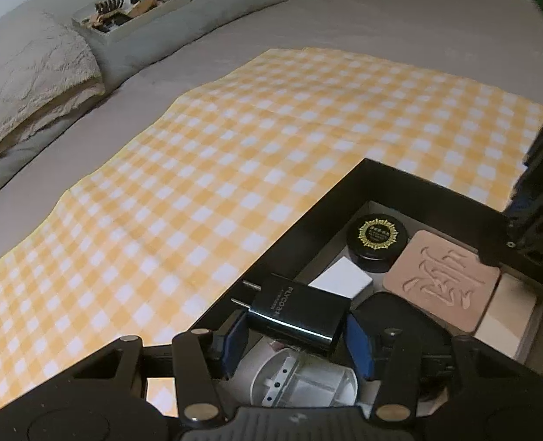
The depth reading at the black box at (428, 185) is 213 mm.
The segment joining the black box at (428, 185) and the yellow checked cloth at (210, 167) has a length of 268 mm.
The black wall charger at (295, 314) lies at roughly 141 mm from the camera.
